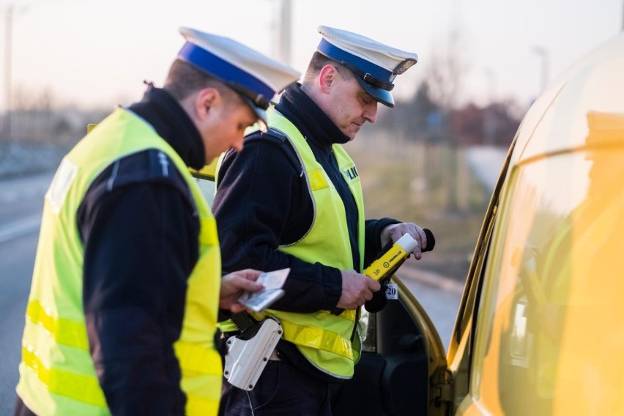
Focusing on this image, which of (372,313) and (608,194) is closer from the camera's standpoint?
(608,194)

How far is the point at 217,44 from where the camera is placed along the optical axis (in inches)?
156

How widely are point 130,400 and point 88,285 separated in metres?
0.25

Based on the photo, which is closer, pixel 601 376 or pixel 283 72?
pixel 601 376

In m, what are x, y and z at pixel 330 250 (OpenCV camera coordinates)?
(0.06, 0.14, 5.64)

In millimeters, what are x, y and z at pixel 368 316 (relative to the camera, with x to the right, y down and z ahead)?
(207, 398, 6377)

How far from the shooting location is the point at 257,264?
526cm

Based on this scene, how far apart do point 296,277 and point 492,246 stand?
0.66 meters

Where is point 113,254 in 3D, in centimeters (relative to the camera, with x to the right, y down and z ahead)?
(-40, 9, 354)

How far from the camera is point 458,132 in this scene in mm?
65361

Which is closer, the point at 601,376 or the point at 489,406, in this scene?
the point at 601,376

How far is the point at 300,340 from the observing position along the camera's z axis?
5529mm

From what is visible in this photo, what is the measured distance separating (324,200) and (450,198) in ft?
112

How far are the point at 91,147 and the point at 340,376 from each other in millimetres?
1943

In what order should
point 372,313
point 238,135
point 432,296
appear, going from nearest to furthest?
point 238,135 < point 372,313 < point 432,296

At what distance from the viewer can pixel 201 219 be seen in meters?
3.85

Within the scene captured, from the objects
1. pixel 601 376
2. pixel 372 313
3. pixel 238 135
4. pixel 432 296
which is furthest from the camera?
pixel 432 296

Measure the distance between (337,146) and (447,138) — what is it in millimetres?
37790

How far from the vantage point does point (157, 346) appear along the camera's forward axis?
3.63 metres

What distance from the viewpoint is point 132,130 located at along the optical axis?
3.84 metres

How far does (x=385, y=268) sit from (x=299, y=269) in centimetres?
43

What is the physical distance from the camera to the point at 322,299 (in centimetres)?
539

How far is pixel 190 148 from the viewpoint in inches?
156
